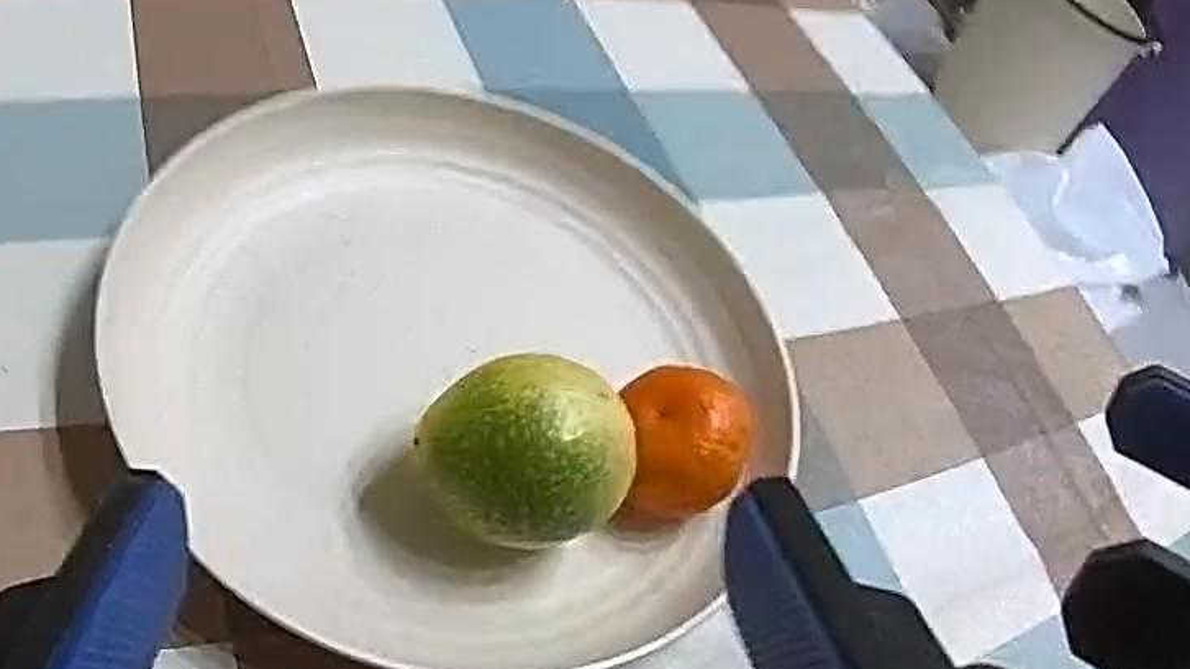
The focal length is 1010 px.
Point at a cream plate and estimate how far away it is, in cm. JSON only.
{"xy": [322, 259], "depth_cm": 30.2}
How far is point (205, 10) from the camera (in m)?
0.377
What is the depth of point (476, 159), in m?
0.337
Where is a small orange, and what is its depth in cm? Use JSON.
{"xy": [695, 423], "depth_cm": 25.5}
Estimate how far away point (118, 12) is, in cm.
36.5
